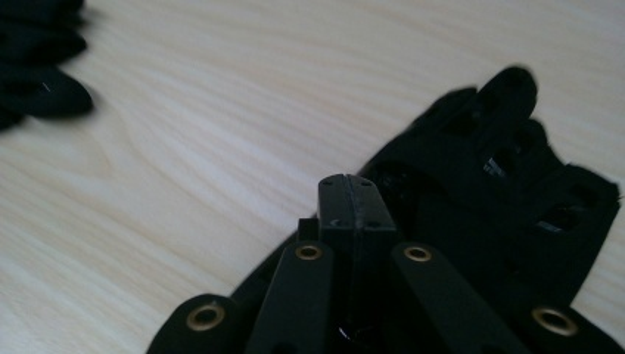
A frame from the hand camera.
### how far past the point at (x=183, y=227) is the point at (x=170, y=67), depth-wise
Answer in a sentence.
Compared with the point at (x=183, y=227), the point at (x=170, y=67) is farther from the lens by 46 millimetres.

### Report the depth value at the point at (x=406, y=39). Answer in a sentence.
The point at (x=406, y=39) has a depth from the camera of 204 millimetres.

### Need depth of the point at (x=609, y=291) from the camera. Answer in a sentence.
The z-distance from the camera to the point at (x=609, y=291) is 121 millimetres.

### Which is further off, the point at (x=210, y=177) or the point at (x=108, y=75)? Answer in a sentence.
Between the point at (x=210, y=177) and the point at (x=108, y=75), the greater distance from the camera belongs to the point at (x=108, y=75).

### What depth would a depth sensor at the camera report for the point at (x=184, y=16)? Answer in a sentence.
From the lens, the point at (x=184, y=16) is about 207 millimetres away.

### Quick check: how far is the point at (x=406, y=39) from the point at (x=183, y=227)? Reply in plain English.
Straight-line distance, the point at (x=406, y=39) to the point at (x=183, y=227): 173 millimetres.

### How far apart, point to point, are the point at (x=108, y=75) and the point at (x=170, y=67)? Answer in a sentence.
A string stretched from the point at (x=108, y=75) to the point at (x=170, y=67) would measure 34 millimetres.

